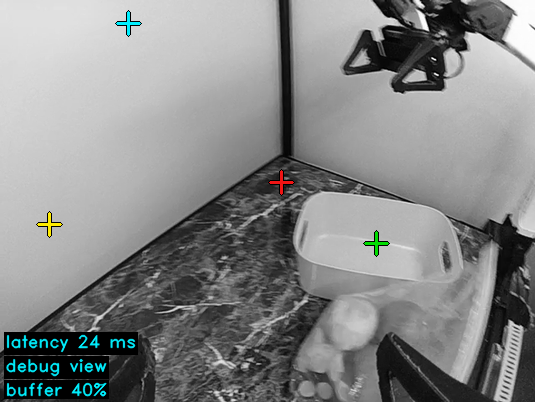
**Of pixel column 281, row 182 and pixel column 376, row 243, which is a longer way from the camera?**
pixel column 281, row 182

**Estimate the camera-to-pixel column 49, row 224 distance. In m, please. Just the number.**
0.468

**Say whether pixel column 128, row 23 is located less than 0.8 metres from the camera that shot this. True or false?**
True.

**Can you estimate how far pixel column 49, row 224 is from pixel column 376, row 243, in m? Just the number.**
0.708

